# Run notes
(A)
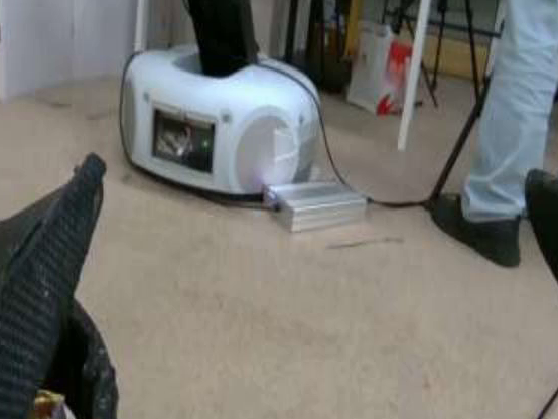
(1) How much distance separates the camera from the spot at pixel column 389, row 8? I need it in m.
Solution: about 3.53 m
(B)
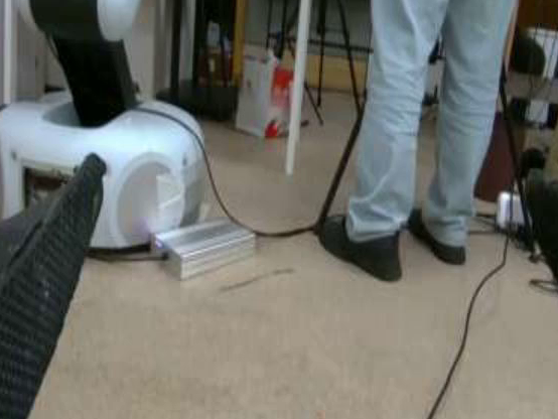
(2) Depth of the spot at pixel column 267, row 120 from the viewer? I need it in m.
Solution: about 2.22 m
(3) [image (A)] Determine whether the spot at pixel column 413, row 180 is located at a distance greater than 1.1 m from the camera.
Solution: yes
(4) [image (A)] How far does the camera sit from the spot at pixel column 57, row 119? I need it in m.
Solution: about 1.55 m
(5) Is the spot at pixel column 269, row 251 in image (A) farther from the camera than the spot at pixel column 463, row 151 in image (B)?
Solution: no
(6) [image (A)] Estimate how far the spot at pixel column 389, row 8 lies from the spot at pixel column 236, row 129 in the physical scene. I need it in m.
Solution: about 2.72 m
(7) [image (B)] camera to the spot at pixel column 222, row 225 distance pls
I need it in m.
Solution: about 1.27 m
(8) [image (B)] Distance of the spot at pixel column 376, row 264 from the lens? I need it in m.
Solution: about 1.23 m
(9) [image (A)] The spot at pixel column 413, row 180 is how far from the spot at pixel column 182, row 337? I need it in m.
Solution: about 1.01 m
